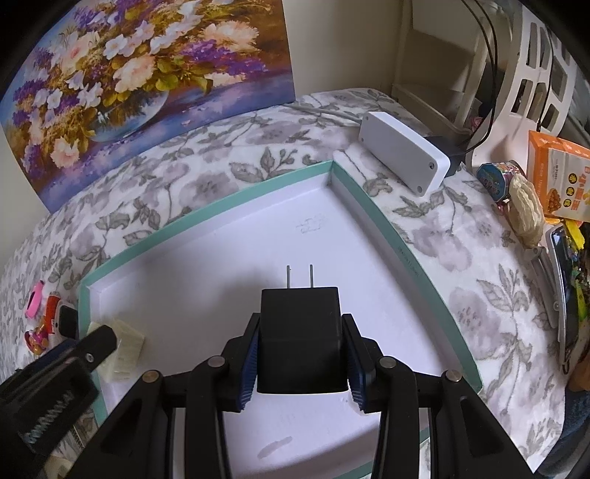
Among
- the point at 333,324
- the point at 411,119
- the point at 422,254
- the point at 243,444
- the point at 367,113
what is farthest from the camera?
the point at 411,119

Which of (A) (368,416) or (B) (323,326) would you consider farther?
(A) (368,416)

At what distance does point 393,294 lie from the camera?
166 millimetres

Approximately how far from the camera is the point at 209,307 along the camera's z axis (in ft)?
0.550

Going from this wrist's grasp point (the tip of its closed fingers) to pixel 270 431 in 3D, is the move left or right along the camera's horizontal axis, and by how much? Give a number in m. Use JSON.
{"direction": "left", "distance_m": 0.021}

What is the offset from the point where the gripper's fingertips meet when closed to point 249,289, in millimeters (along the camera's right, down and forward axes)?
(-40, -13, 44)

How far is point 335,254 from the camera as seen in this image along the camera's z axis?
0.602 feet

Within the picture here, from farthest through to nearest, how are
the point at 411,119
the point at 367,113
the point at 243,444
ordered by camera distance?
the point at 411,119 → the point at 367,113 → the point at 243,444

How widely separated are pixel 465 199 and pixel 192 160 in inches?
13.74

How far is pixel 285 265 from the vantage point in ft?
0.595

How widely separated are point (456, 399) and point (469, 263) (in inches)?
6.85

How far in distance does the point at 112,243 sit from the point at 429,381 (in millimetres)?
317

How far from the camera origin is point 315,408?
13.2 centimetres

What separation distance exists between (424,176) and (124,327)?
30.6 centimetres

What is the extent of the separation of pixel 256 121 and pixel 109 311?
0.316m

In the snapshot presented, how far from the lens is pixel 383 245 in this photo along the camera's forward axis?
0.581 feet

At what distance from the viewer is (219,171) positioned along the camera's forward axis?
0.787 ft

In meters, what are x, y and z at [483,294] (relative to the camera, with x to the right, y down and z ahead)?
(0.172, 0.033, 0.159)

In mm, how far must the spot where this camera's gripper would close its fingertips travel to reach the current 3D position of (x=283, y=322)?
32

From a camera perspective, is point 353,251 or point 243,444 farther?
point 353,251

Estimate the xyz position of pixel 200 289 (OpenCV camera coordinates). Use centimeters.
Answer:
(-8.2, 2.5, 17.5)

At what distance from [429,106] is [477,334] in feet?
1.322

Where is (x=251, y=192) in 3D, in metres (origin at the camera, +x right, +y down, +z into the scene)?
(-0.041, -0.057, 0.186)

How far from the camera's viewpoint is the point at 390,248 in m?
0.170

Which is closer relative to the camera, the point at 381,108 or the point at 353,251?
the point at 353,251

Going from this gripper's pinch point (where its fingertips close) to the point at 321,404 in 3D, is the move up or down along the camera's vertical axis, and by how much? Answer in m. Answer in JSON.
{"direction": "down", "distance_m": 0.063}

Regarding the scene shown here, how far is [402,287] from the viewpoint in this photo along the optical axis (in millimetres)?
166
